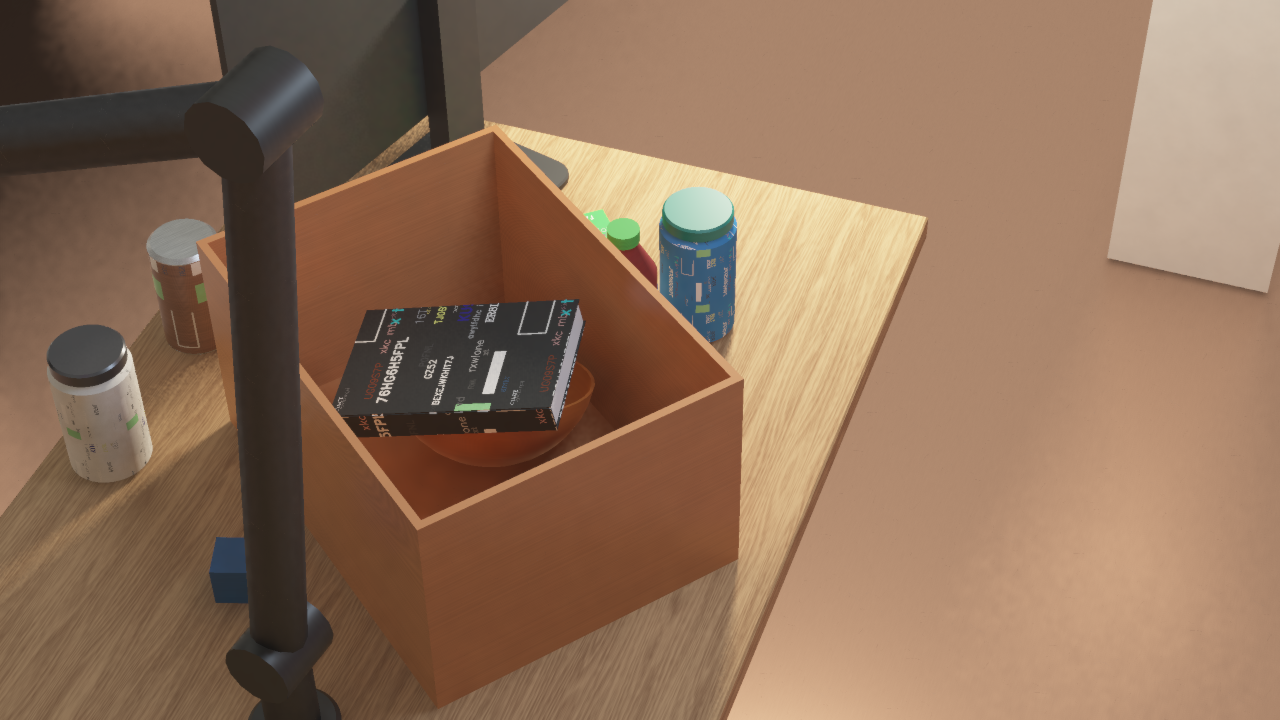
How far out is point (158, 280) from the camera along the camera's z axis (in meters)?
2.098

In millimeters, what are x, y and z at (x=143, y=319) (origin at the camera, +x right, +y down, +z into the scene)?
(-753, -61, 3398)

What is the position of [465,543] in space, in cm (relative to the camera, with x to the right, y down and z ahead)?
(-13.5, 14.2, 173.7)

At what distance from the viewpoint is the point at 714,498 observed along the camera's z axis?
6.193 feet

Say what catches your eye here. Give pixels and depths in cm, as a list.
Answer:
- book (461, 369): 191.7 cm

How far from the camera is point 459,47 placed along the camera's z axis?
2161 millimetres

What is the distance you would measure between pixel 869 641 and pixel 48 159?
175.7 cm

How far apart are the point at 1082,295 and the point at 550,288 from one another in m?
1.540

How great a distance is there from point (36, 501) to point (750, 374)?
668 millimetres

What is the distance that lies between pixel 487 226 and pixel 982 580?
115.5 cm

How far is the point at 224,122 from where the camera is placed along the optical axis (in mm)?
1309

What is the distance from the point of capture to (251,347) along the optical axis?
1.458 meters

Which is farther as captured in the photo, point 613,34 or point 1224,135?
point 613,34

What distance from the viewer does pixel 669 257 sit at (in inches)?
82.39

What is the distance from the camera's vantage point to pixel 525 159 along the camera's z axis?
201.8 cm

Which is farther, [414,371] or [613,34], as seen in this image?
[613,34]

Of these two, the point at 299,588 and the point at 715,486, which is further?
the point at 715,486

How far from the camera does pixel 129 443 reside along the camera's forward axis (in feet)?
6.595
